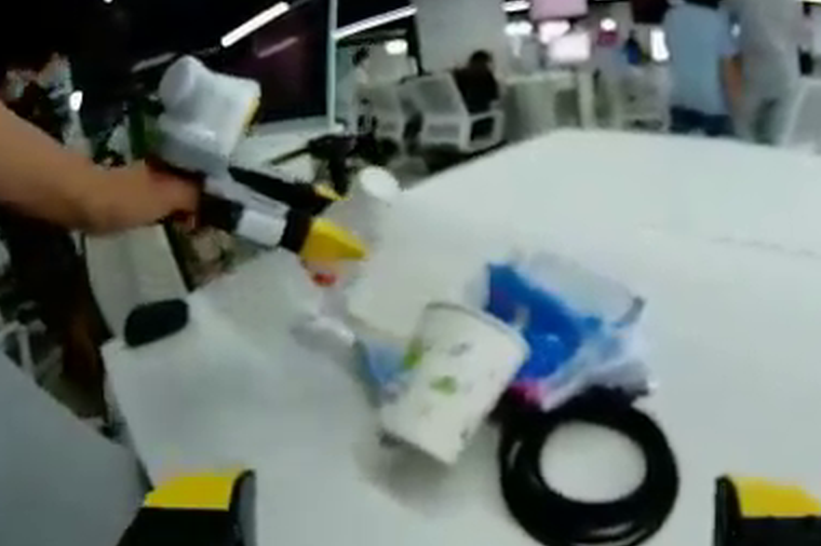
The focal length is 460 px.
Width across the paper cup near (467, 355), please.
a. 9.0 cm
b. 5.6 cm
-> b
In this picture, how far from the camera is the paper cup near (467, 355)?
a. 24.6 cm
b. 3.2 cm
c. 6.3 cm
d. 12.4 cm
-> a
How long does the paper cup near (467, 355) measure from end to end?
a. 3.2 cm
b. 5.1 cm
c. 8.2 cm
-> c
